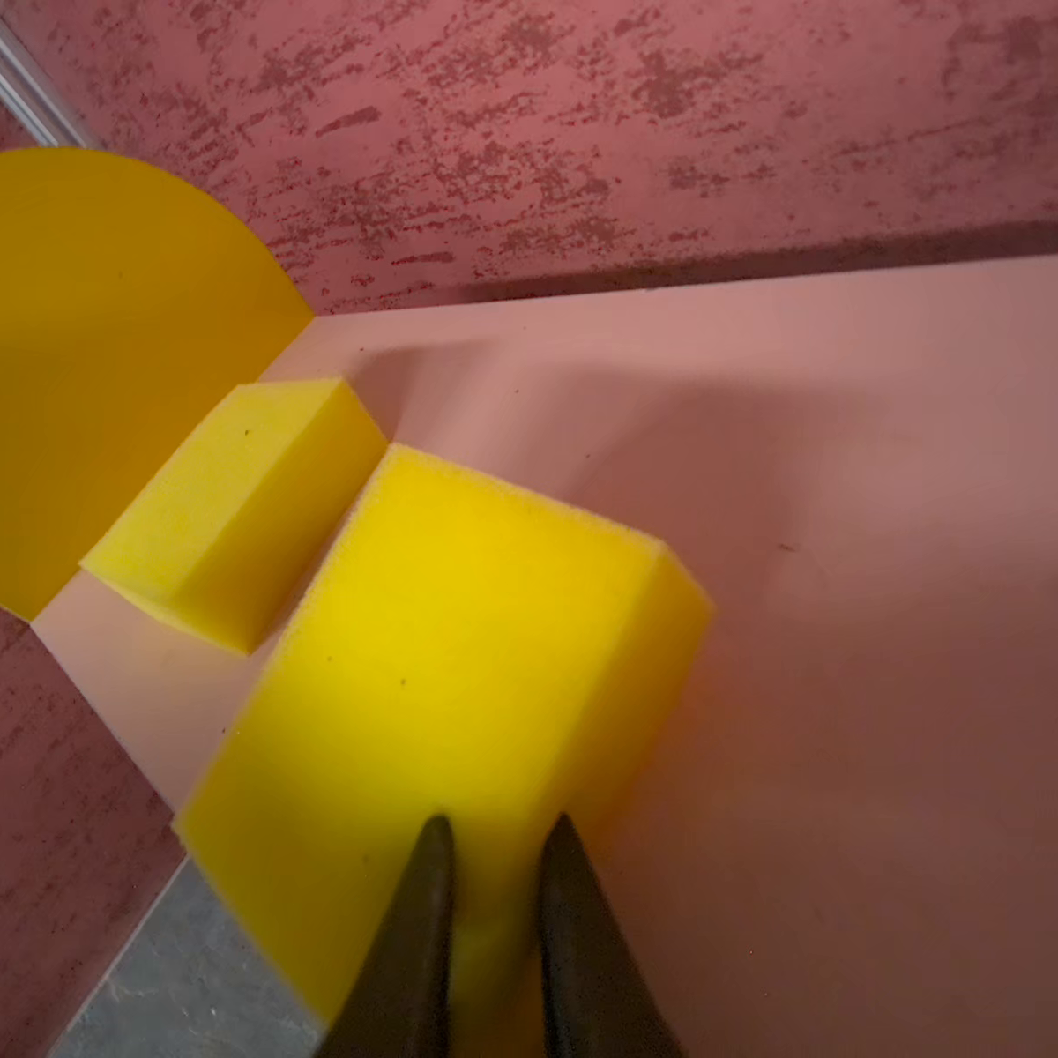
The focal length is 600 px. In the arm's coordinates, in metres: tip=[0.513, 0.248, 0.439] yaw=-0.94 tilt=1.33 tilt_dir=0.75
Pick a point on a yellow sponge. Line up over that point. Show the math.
Yellow sponge: at (458, 642)
Where the gripper would land: (481, 852)
Error right in the image ≈ 0.005 m (measured in the arm's xy plane; from this camera angle, the point appears left of the landing spot)
Error up in the image ≈ 0.025 m
Image right, in the arm's axes = (cos(yaw), sin(yaw)) = (cos(-0.94), sin(-0.94)) = (0.590, -0.808)
Image up, in the arm's axes = (-sin(yaw), cos(yaw)) = (0.808, 0.590)
Move = error right × image right + error up × image up = 0.005 × (0.590, -0.808) + 0.025 × (0.808, 0.590) = (0.023, 0.011) m
New position = tip + move = (0.513, 0.248) + (0.023, 0.011) = (0.536, 0.259) m
Length of the move = √(0.023² + 0.011²) = 0.025 m
Lined up already (within 0.02 m)? 0.025 ≥ 0.02, so no
